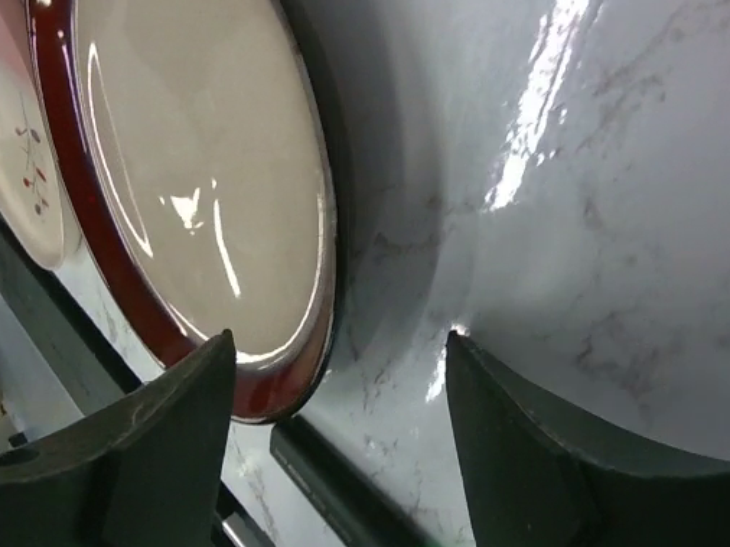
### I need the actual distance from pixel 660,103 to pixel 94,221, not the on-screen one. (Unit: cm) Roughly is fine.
25

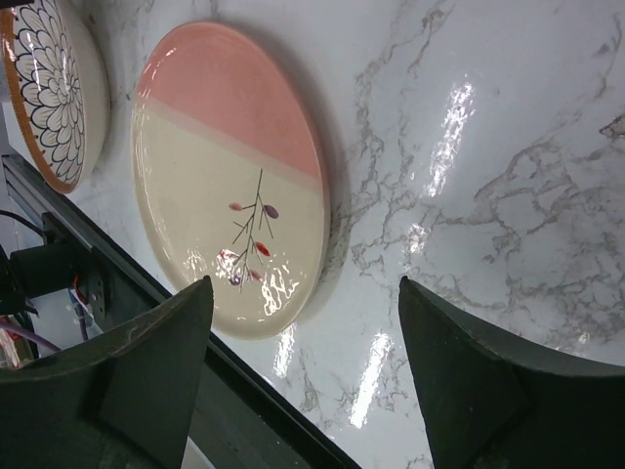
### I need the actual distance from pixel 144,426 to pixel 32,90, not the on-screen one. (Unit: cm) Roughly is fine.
47

